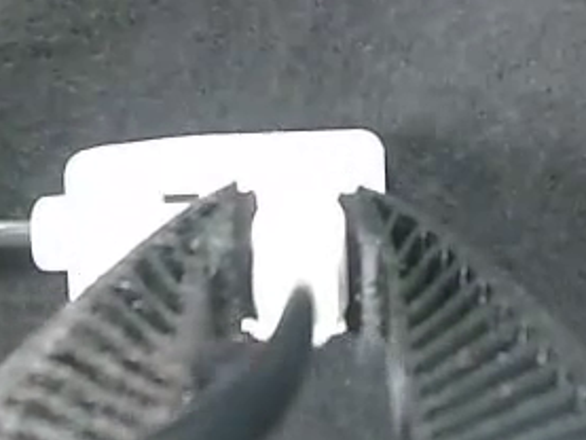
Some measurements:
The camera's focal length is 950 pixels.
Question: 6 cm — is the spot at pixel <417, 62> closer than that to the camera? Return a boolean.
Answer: false

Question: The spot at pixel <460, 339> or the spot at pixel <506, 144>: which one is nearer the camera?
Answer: Should be the spot at pixel <460, 339>.

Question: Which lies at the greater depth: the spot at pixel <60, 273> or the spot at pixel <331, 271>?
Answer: The spot at pixel <60, 273>, it's more distant.

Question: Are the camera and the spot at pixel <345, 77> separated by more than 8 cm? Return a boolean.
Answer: true

